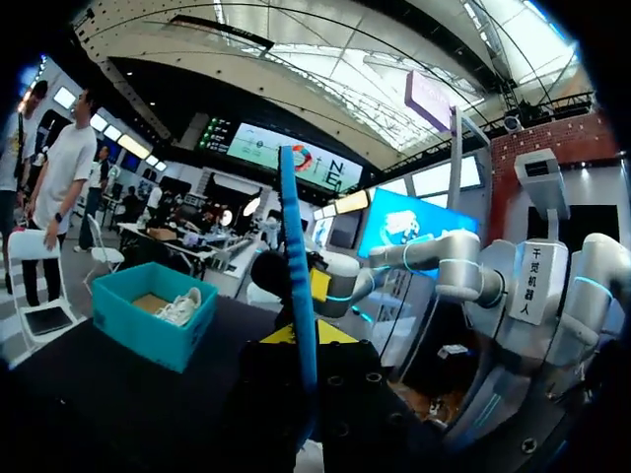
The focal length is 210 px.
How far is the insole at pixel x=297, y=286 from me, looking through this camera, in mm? 72 mm
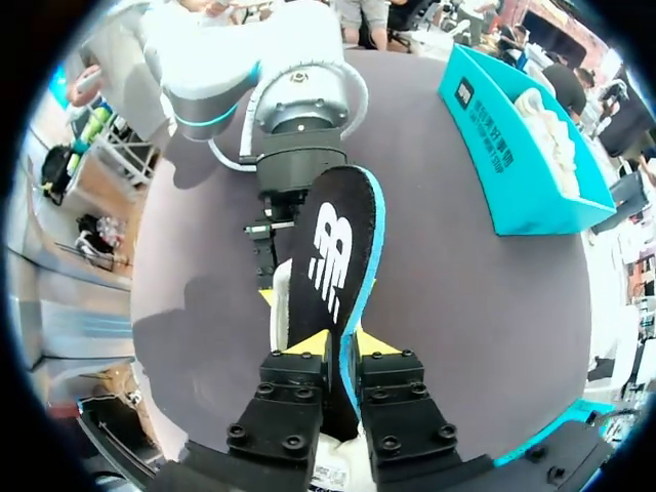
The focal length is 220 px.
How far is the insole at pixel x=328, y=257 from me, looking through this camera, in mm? 116 mm
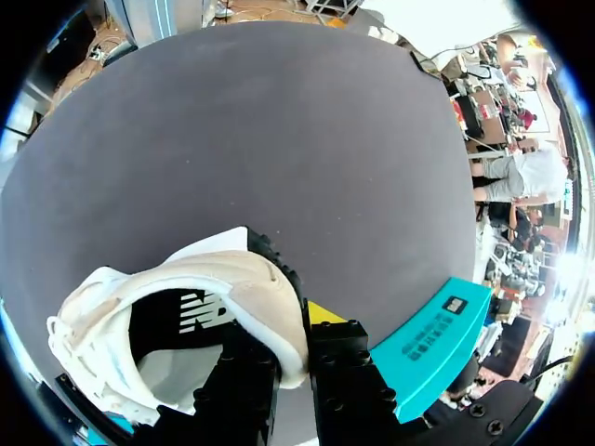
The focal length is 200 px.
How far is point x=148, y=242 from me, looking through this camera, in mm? 182 mm
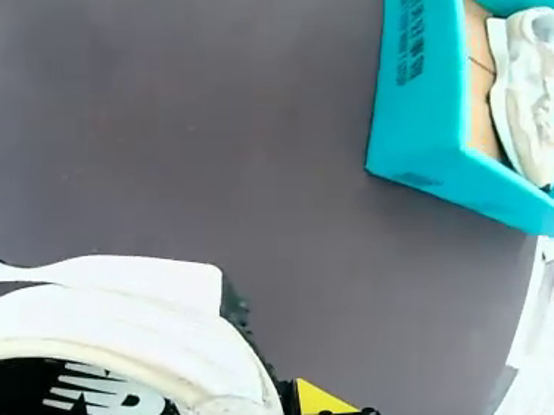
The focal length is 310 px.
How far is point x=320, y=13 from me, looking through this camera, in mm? 308 mm
